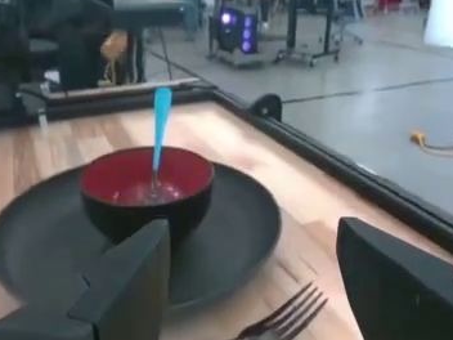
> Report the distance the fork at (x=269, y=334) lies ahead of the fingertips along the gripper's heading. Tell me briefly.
0.130 meters forward.
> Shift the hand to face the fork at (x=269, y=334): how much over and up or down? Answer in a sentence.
The offset is 0.026 meters to the right and 0.154 meters down.
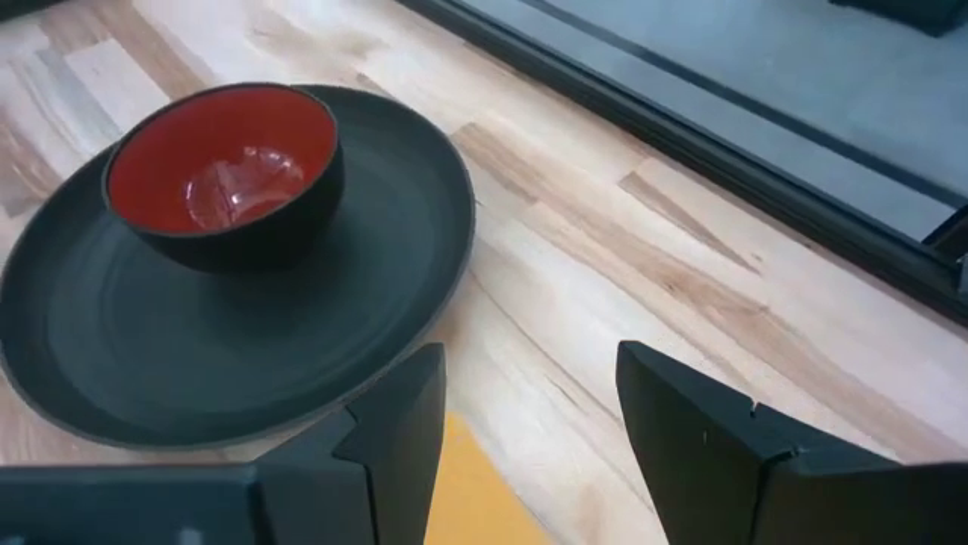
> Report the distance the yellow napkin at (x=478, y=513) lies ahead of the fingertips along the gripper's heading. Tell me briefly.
0.058 meters forward.
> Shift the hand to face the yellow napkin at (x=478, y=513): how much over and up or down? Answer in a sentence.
The offset is 0.014 meters to the left and 0.107 meters down.
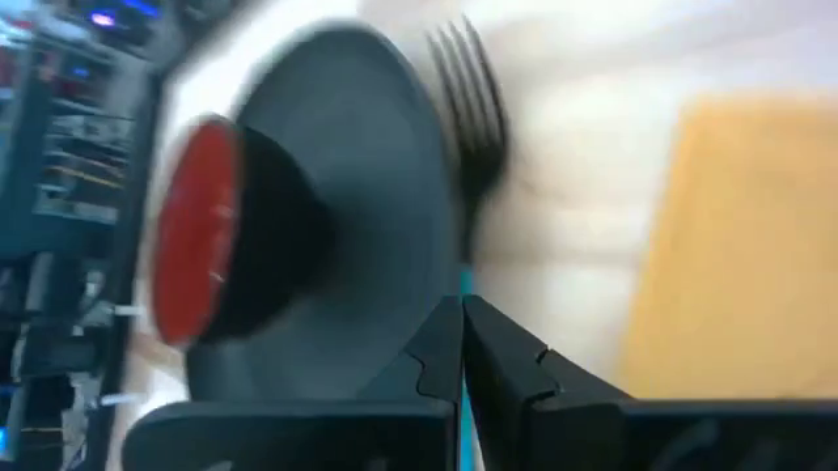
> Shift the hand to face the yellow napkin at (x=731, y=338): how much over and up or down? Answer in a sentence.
The offset is 0.063 meters to the right and 0.001 meters down.
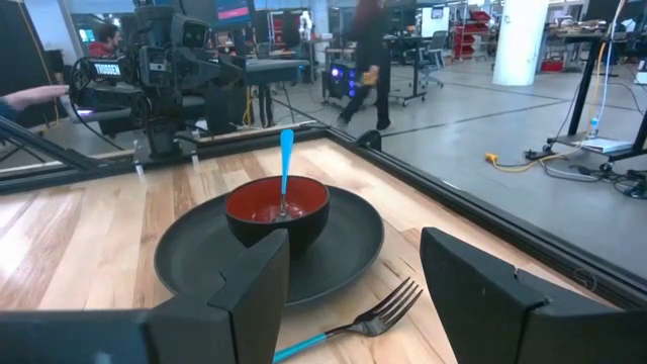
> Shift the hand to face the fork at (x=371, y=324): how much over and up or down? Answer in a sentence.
The offset is 0.029 meters to the right and 0.155 meters down.
